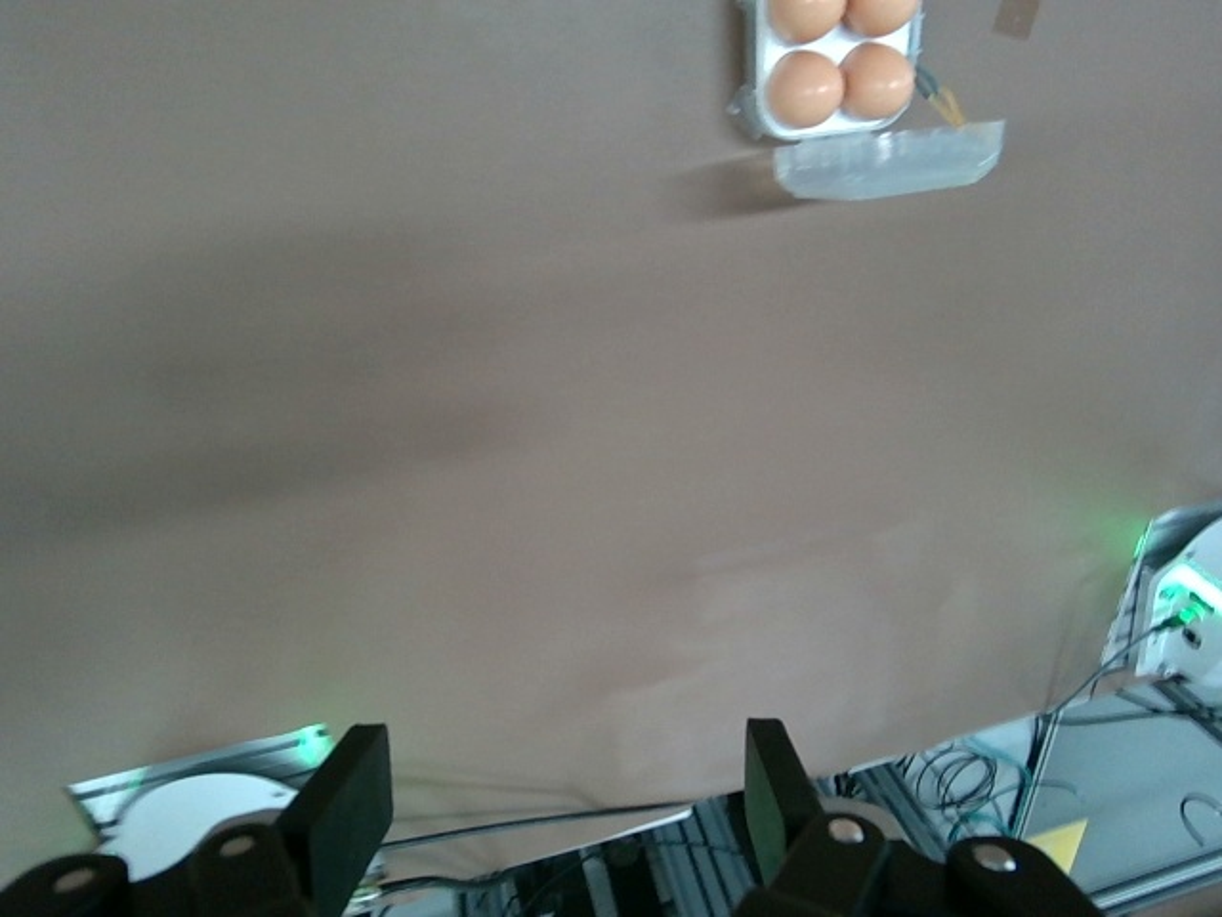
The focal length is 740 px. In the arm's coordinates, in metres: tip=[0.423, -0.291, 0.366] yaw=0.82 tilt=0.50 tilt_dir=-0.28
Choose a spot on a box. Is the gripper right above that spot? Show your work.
Box: pixel (831, 127)
Going straight down, the gripper lands at: (460, 285)
Offset right in the picture ≈ 0.229 m
Offset up in the picture ≈ 0.088 m
Picture right, in the arm's axes = (cos(yaw), sin(yaw)) = (cos(0.82), sin(0.82)) = (0.682, 0.731)
Picture up, in the arm's axes = (-sin(yaw), cos(yaw)) = (-0.731, 0.682)
Move = offset right × picture right + offset up × picture up = 0.229 × (0.682, 0.731) + 0.088 × (-0.731, 0.682) = (0.092, 0.227) m
Goal = tip + move = (0.423, -0.291) + (0.092, 0.227) = (0.515, -0.064) m
Distance to move = √(0.092² + 0.227²) = 0.245 m
Lined up (within 0.02 m)? 0.245 ≥ 0.02, so no
